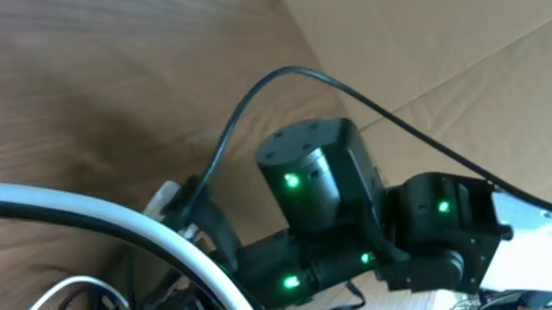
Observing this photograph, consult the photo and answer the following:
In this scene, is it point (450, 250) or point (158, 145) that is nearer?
point (450, 250)

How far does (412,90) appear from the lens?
951 millimetres

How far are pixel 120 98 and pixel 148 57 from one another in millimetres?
90

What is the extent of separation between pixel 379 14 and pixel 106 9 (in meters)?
0.574

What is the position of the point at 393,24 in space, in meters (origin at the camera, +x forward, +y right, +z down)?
(0.937, 0.243, -0.268)

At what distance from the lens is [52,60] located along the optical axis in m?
0.465

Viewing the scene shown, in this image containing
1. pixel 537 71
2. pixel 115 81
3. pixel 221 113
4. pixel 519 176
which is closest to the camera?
pixel 115 81

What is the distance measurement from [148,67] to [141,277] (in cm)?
26.5

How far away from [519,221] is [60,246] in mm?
348

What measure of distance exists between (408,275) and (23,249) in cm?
28.5

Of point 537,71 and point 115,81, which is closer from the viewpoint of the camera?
point 115,81

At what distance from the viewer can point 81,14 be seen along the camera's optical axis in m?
0.526

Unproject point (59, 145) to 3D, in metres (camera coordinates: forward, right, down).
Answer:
(0.422, -0.190, -0.007)

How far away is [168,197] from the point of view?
0.328 metres

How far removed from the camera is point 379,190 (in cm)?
32.0

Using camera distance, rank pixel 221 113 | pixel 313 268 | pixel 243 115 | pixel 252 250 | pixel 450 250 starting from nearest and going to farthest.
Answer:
pixel 450 250 → pixel 313 268 → pixel 252 250 → pixel 221 113 → pixel 243 115

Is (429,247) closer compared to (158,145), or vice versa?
(429,247)

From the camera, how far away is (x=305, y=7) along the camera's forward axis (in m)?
1.018

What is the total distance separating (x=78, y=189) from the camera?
0.416m

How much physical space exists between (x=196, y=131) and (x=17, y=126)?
0.214 m

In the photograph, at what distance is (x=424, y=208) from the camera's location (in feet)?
0.990

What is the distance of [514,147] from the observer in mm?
883

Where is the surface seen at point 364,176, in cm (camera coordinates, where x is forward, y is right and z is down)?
(29.0, 5.7, 1.4)
